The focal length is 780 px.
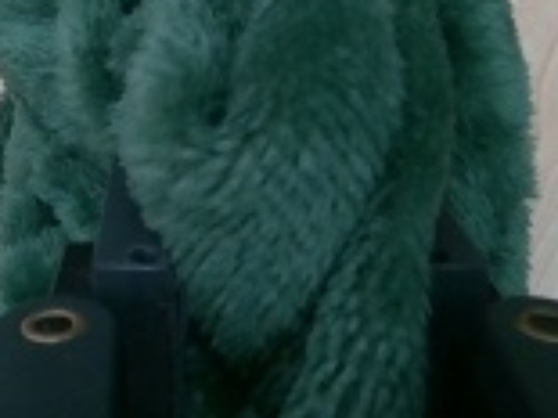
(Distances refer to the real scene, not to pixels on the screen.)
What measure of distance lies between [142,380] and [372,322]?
0.02 meters

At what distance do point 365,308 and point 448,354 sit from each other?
1.1 cm

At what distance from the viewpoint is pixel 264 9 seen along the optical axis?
0.266 ft

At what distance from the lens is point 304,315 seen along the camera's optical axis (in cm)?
7.8

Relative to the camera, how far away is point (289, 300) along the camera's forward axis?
0.253 feet

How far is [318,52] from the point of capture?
79mm

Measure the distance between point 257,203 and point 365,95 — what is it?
15 millimetres

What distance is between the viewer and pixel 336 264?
0.259 feet

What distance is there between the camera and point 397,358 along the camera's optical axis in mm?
77

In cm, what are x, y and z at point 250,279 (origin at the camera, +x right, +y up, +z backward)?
(-0.3, -0.7, -7.8)

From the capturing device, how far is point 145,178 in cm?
8.1

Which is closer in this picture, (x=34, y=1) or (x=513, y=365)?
(x=513, y=365)

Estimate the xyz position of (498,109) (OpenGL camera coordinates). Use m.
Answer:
(0.027, 0.013, -0.101)

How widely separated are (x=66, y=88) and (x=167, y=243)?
2.6 cm

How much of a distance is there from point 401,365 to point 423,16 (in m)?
0.04

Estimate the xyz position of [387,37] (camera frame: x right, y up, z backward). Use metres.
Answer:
(0.011, 0.018, -0.083)

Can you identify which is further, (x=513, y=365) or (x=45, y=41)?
(x=45, y=41)

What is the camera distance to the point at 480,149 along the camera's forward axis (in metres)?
0.10

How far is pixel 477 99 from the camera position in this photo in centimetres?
10.0

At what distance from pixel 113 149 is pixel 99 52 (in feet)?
0.04
